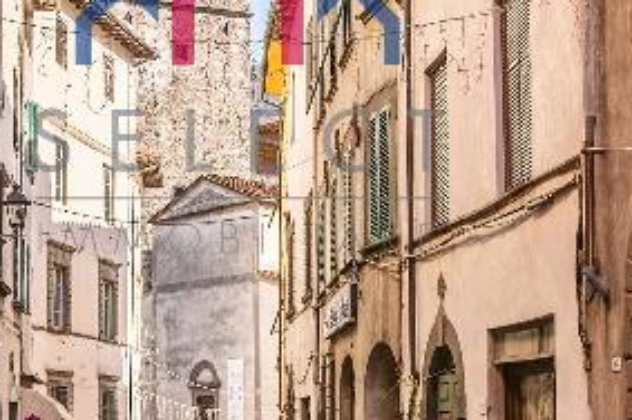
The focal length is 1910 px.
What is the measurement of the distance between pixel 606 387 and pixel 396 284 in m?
9.47

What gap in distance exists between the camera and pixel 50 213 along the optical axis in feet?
139

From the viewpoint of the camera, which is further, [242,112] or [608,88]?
[242,112]

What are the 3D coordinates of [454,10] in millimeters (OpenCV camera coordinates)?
(1390, -2005, 19182)

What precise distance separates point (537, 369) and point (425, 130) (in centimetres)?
524

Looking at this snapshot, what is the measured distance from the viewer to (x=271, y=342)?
57.4m

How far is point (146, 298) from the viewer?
2354 inches

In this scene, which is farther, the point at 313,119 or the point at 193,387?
the point at 193,387

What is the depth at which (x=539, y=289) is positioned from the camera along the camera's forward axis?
15.7 metres

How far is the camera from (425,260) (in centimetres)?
2100

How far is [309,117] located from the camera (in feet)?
118

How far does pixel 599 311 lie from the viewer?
44.7ft

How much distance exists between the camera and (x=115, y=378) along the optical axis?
48.1 metres

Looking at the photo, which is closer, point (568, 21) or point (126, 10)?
point (568, 21)

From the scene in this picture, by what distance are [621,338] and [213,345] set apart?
148 ft

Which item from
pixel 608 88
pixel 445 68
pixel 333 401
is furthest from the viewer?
pixel 333 401

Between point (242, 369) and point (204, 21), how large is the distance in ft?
70.7

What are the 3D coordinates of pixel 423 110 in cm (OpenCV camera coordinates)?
(117, -108, 2090)

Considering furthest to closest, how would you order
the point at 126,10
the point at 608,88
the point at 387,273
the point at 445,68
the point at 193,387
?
the point at 126,10
the point at 193,387
the point at 387,273
the point at 445,68
the point at 608,88

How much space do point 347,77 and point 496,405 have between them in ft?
36.2

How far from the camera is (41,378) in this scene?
4157 cm

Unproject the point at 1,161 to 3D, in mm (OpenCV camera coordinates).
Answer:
(-5077, -770, 30724)

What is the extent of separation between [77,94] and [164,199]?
2049cm
